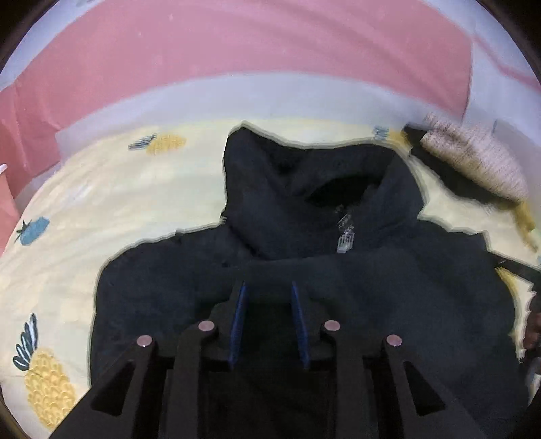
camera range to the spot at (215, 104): 0.512m
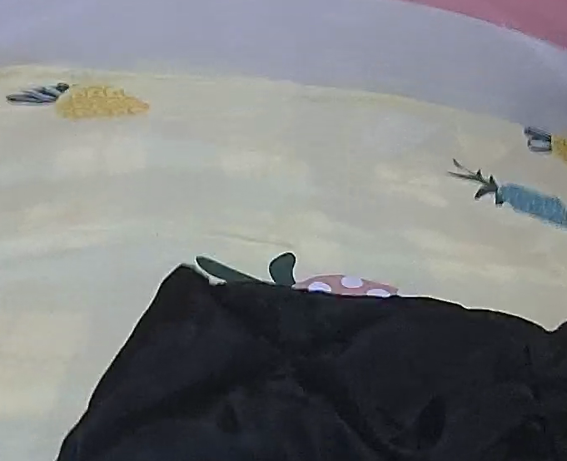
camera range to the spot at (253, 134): 0.554m
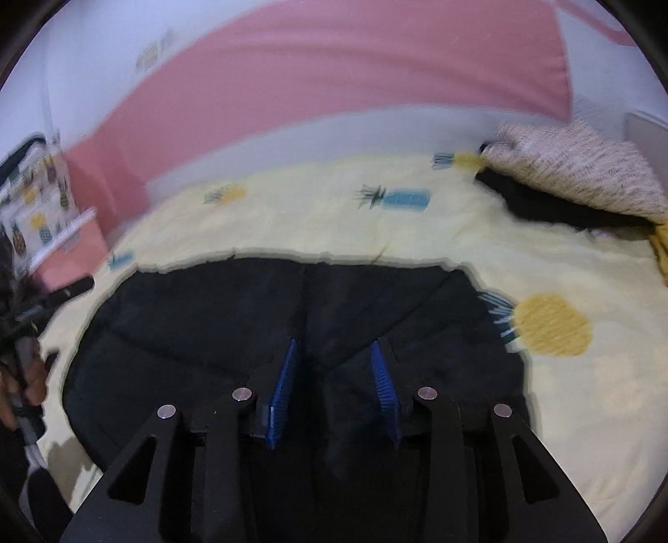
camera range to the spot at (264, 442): 0.064m
